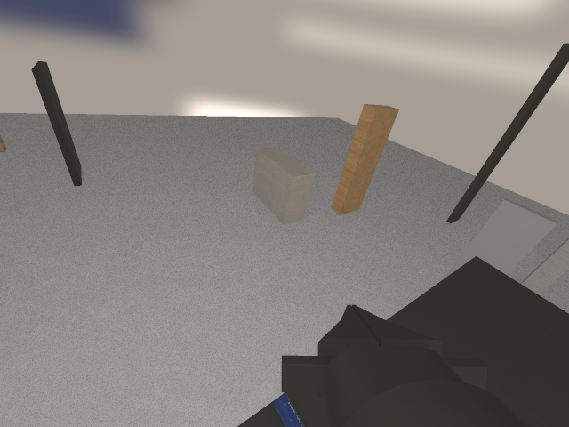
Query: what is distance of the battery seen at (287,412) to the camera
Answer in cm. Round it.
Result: 30 cm.
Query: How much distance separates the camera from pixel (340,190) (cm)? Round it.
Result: 213 cm.
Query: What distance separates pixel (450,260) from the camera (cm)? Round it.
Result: 192 cm.
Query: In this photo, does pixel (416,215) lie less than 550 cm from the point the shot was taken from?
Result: Yes.
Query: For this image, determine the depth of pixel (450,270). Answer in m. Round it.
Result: 1.35 m.
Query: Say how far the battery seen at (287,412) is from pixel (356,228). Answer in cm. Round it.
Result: 189 cm.
